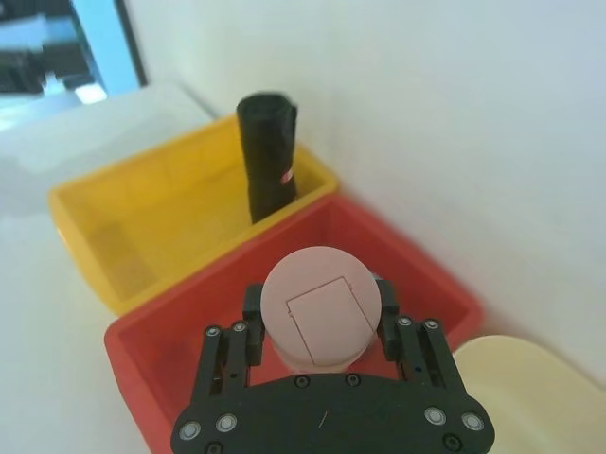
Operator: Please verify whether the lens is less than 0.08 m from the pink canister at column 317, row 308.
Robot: no
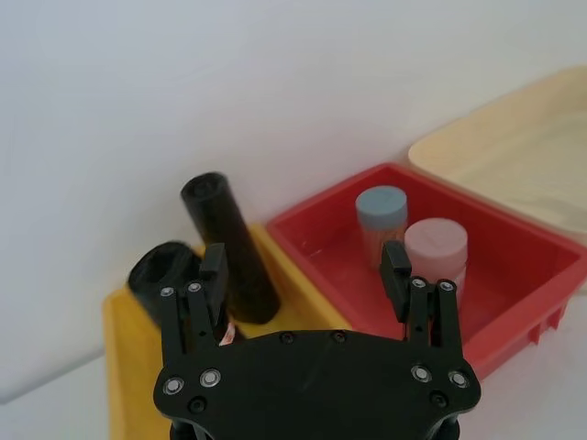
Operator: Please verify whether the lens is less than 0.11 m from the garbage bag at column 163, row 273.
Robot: no
